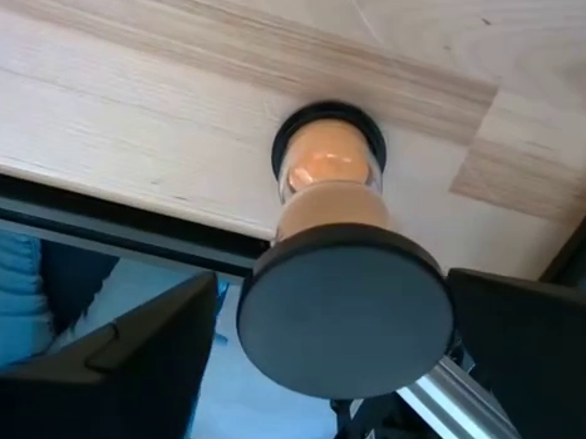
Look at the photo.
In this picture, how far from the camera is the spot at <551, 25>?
Its depth is about 14.1 centimeters.
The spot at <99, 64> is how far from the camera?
Approximately 15.7 centimeters.
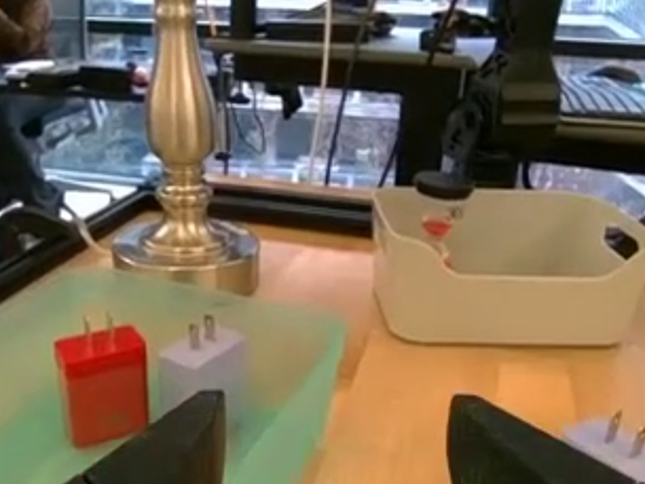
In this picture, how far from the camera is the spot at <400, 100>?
Its depth is about 113.3 centimeters.
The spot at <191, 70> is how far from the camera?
Approximately 52.4 centimeters.
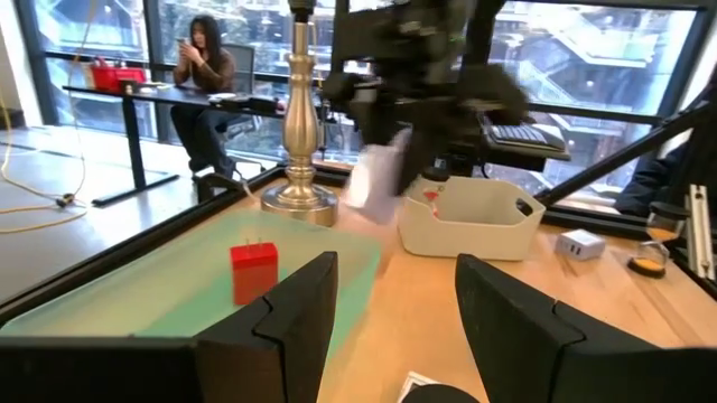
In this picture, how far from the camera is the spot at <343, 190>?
Its depth is about 73.9 centimeters.
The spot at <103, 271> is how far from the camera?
Approximately 40.3 centimeters.
